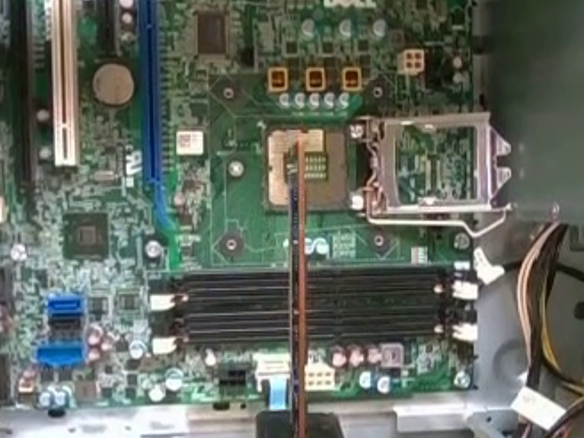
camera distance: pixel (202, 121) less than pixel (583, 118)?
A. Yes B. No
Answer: B
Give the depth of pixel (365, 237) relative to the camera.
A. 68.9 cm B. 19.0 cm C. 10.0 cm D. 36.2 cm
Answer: D
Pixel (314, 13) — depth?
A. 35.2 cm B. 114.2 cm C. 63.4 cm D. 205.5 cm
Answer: A
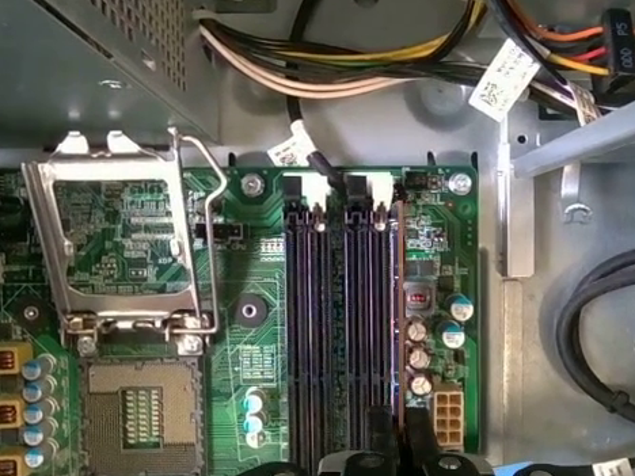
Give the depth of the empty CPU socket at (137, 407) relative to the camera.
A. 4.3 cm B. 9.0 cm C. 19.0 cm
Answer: C
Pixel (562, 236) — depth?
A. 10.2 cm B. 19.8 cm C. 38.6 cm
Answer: B
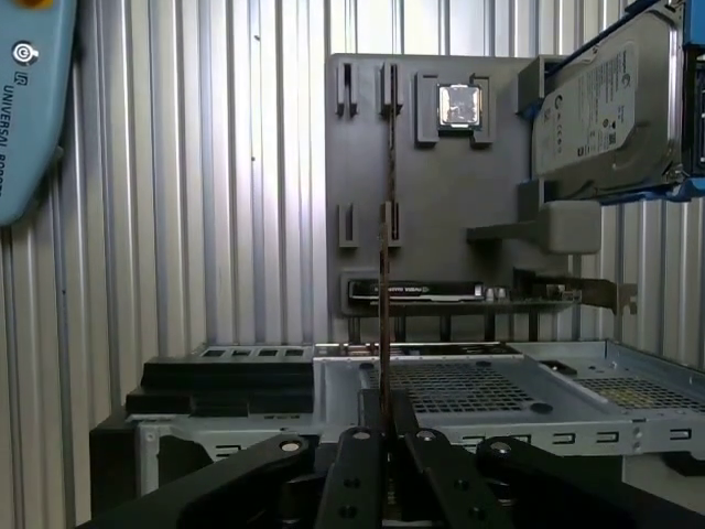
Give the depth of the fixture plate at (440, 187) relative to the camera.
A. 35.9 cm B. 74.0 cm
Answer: A
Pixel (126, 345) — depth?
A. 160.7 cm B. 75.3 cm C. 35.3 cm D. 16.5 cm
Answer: C
